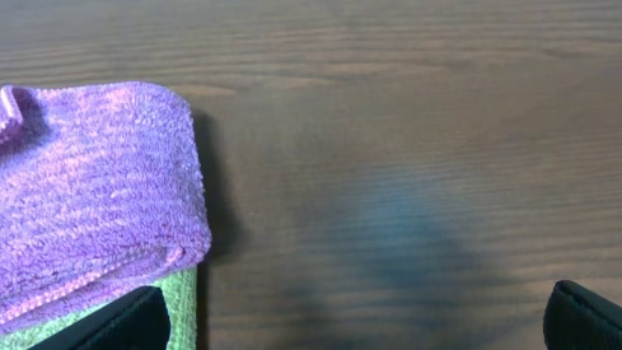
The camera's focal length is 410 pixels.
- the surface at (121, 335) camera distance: 8.3 cm.
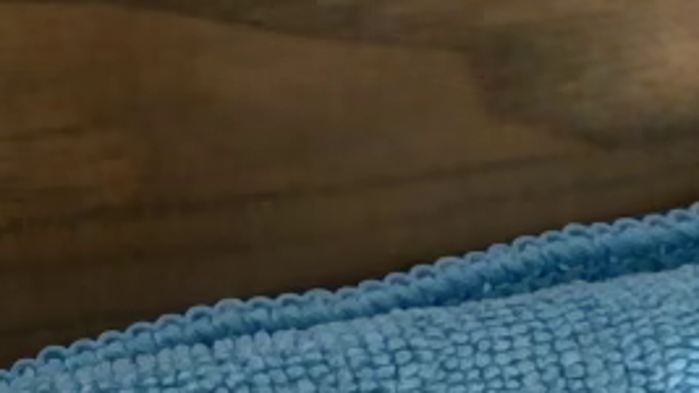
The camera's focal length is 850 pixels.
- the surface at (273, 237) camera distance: 8.6 cm.
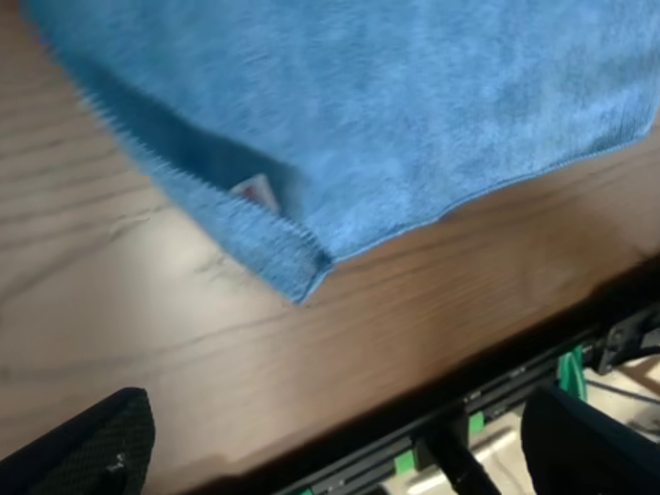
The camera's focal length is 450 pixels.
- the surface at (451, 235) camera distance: 25.8 cm.
